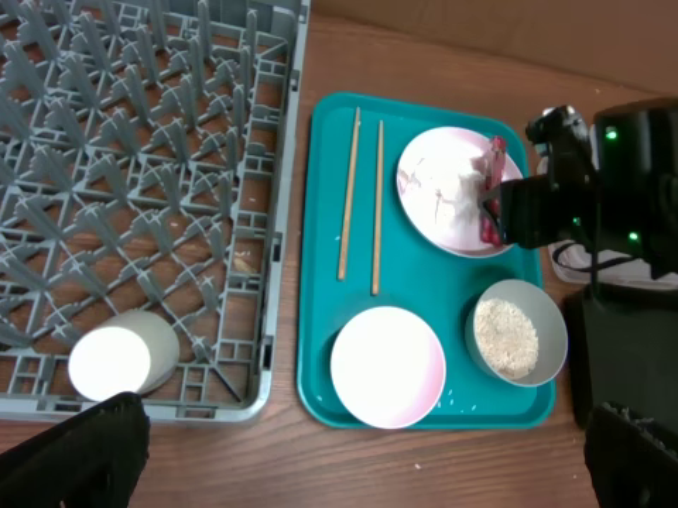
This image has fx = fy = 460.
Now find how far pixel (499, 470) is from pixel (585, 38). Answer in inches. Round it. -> approx 24 inches
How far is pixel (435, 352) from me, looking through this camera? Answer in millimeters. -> 474 millimeters.
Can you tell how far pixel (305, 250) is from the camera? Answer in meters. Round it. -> I'd say 0.52 meters.
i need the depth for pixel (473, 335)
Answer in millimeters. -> It's 498 millimeters away.
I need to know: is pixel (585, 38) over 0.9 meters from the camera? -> no
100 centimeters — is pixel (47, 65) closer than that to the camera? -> yes
